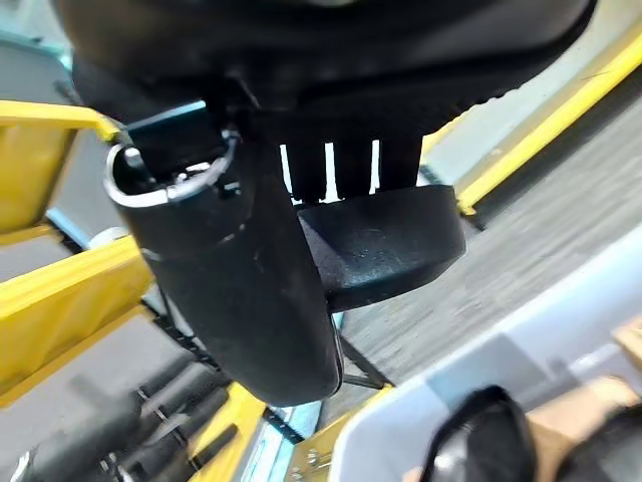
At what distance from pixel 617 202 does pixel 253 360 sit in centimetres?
140.4

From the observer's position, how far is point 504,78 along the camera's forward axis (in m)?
0.052

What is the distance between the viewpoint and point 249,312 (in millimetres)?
63

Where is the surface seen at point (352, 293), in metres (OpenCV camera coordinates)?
(0.009, 0.011, 0.078)

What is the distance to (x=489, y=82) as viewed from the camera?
0.172ft

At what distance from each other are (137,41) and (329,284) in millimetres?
59

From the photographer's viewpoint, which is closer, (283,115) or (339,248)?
(283,115)

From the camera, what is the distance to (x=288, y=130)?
6.1 centimetres

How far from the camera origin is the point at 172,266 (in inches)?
2.20

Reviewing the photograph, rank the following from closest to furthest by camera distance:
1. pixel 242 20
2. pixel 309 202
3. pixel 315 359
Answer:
pixel 242 20 < pixel 315 359 < pixel 309 202

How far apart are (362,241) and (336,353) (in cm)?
3.1

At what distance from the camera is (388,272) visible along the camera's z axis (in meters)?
0.078

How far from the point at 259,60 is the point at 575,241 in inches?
53.23

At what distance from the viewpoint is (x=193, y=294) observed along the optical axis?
60mm

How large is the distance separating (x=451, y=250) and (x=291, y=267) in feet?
0.173

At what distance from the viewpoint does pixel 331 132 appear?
6.3 cm

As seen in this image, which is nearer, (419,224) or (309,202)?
(419,224)

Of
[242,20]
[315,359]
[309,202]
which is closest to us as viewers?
[242,20]

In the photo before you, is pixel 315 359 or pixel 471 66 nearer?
pixel 471 66

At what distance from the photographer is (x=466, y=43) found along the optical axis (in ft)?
0.150

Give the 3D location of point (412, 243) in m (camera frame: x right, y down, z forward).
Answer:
(0.026, -0.002, 0.083)

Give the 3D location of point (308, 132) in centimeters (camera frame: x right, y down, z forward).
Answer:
(-0.2, -2.4, 6.1)

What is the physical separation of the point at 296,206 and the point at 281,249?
5.4 cm
